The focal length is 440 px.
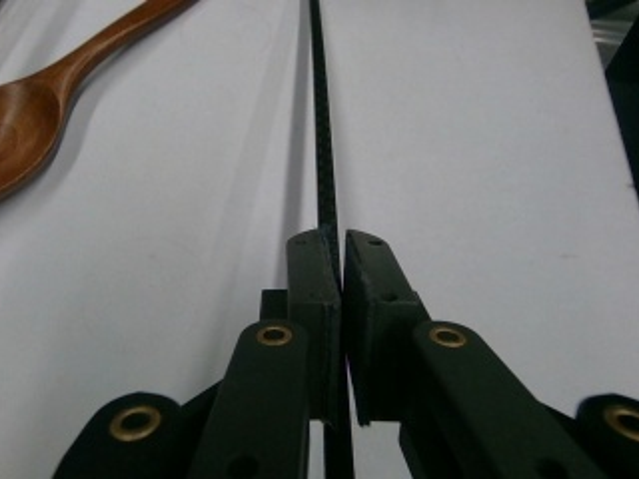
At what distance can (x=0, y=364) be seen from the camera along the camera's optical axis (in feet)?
0.397

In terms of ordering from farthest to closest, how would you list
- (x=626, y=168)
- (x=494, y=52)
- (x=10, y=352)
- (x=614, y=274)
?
(x=494, y=52)
(x=626, y=168)
(x=614, y=274)
(x=10, y=352)

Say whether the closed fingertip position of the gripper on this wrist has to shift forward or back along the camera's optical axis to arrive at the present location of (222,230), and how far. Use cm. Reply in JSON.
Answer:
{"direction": "forward", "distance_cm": 3.3}

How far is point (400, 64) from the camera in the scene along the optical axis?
19.0 cm

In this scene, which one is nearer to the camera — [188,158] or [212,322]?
[212,322]

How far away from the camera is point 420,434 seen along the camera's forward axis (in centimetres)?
7.1

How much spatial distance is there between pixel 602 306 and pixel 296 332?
0.126m

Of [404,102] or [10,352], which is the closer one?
[10,352]

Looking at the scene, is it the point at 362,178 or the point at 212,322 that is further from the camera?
the point at 362,178

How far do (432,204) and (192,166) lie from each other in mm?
89

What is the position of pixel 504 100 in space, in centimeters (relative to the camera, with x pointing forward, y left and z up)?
(18.7, -7.8, 5.9)

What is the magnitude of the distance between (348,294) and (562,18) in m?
0.201

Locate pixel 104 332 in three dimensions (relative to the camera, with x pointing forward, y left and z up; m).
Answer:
(0.128, 0.065, -0.028)

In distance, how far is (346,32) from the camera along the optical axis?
0.195 meters

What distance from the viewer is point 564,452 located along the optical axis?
0.050m

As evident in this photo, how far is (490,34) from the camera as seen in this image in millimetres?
204

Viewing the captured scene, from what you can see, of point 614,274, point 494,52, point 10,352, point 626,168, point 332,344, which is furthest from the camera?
point 494,52

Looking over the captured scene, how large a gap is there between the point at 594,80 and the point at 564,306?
112 mm

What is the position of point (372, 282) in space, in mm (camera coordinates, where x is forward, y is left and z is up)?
(84, -10, -8)

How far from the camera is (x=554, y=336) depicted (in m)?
0.144

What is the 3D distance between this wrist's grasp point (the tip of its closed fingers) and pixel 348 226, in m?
0.041

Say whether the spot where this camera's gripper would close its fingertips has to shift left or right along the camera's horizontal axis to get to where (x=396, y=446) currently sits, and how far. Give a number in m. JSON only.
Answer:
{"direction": "right", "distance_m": 0.018}

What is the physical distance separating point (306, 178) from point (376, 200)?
1.05 inches

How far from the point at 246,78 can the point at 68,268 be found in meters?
0.101

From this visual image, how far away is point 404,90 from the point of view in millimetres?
184

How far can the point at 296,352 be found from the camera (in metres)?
0.068

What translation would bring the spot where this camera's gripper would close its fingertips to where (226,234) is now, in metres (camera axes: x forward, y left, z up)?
(0.033, 0.035, 0.009)
